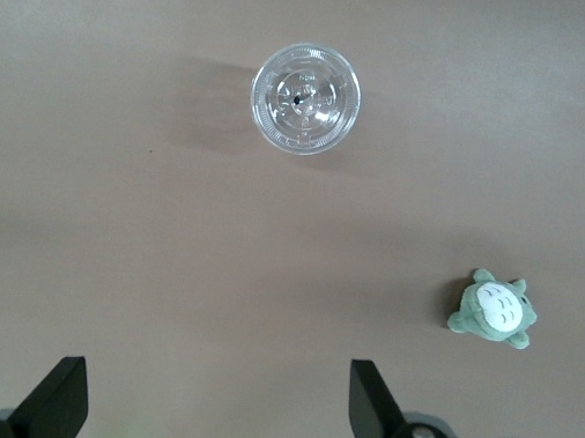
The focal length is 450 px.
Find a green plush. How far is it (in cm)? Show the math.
Location: (497, 312)
Endpoints: (487, 339), (502, 282)
Apparent span = √((502 − 487)² + (339 − 282)²) = 59 px
True span ≈ 7.5 cm
Distance from the camera = focal length × true span / apparent span = 450 × 7.5 / 59 = 57.2 cm
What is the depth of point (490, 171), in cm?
57.7
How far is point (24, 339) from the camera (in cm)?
60.4
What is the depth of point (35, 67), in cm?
51.8
